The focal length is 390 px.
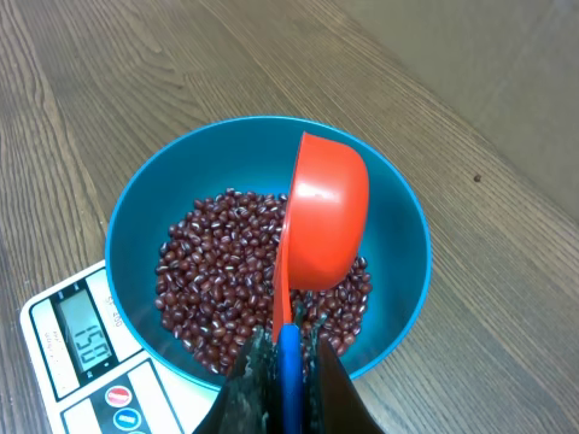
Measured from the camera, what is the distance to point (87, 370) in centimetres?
24.2

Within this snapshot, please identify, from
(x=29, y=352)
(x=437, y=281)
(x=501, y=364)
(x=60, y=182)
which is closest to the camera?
(x=29, y=352)

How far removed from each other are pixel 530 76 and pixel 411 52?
0.496 ft

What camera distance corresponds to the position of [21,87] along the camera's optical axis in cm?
40.3

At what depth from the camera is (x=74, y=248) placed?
0.31m

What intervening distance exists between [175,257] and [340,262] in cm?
14.0

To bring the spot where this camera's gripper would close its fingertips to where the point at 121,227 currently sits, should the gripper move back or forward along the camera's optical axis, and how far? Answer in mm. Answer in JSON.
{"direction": "forward", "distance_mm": 113}

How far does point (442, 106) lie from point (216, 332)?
0.37 metres

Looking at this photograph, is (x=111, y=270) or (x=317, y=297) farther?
(x=317, y=297)

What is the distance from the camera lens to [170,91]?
0.42 meters

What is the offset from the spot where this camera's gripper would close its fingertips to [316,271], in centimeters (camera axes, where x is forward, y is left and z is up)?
(3.6, -0.6, 1.6)

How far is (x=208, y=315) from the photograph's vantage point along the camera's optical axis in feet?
0.73

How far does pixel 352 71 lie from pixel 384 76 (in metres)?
0.04

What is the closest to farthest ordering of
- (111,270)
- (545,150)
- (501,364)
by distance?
(111,270), (501,364), (545,150)

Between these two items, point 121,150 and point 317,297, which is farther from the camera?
point 121,150

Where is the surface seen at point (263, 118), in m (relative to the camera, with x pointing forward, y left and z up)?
(0.252, 0.016, 0.063)

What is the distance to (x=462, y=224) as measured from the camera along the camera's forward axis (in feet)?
1.15

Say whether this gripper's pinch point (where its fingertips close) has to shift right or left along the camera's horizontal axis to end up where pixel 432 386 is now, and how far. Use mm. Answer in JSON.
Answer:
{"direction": "right", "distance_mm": 97}

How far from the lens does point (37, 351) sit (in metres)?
0.25

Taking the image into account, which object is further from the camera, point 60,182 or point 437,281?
point 60,182

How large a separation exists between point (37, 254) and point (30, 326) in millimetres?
65

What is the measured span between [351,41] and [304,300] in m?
0.39

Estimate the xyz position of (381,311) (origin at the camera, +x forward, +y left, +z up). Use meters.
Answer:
(0.231, -0.055, -0.056)

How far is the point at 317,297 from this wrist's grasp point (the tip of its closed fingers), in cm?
15.3

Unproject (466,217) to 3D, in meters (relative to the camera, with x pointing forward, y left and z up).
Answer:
(0.357, -0.164, 0.000)

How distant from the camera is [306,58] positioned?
473 millimetres

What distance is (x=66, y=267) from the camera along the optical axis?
298 mm
